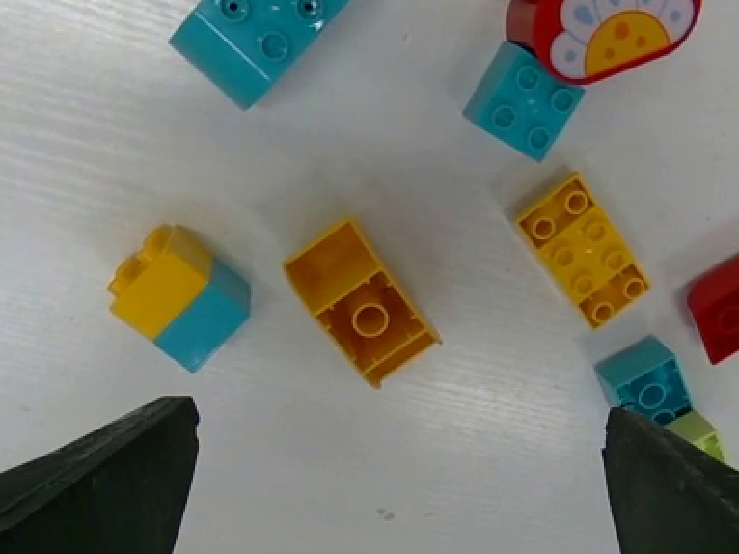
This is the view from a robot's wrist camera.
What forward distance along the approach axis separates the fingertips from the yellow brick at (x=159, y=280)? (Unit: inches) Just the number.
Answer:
4.0
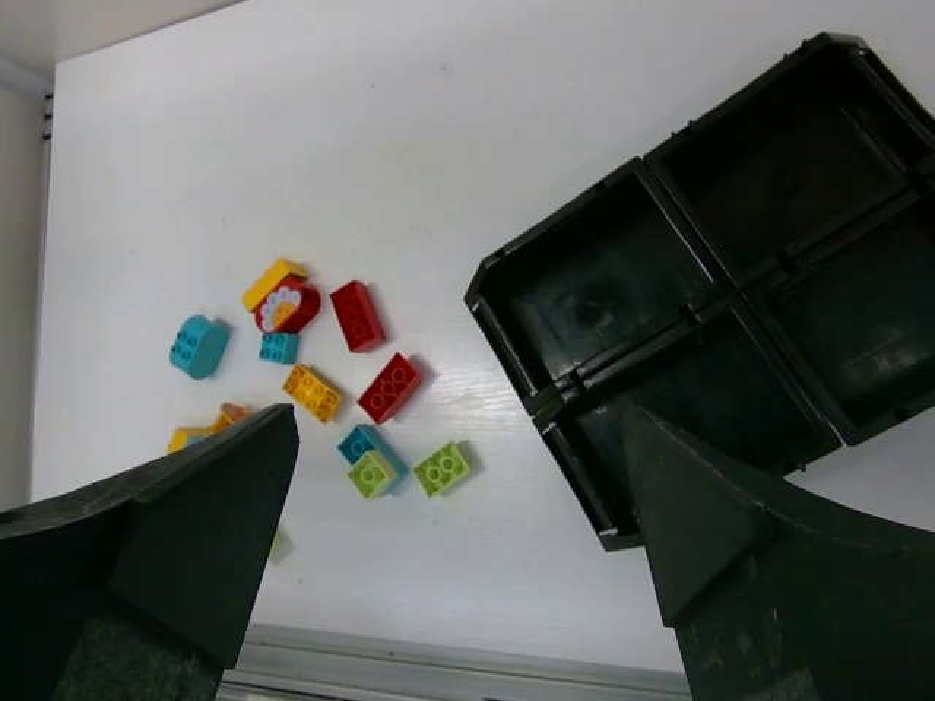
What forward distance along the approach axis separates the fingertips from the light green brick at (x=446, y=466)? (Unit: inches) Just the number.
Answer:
6.5
